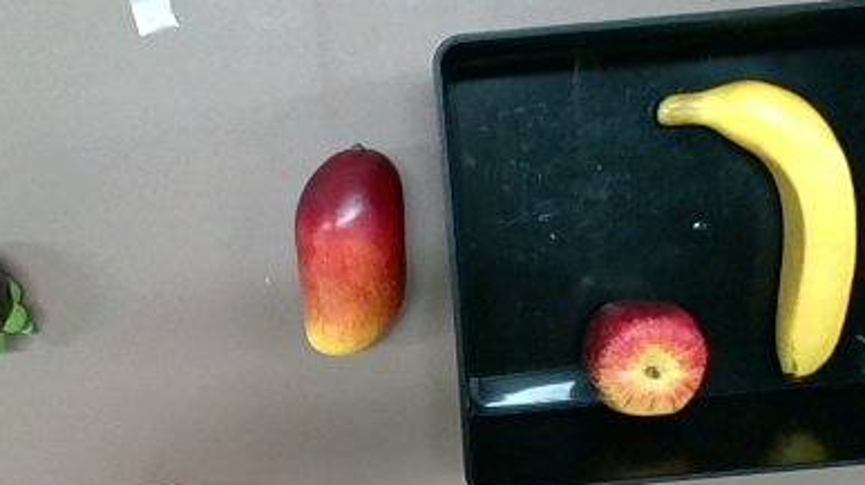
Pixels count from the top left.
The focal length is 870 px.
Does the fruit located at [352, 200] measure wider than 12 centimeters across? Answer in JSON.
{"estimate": false}
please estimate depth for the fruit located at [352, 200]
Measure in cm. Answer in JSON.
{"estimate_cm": 47.4}
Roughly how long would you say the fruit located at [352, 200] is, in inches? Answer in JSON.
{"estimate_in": 4.5}
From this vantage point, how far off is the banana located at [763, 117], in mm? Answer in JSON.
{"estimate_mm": 481}
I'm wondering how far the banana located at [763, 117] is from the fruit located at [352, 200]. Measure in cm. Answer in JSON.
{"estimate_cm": 23.4}
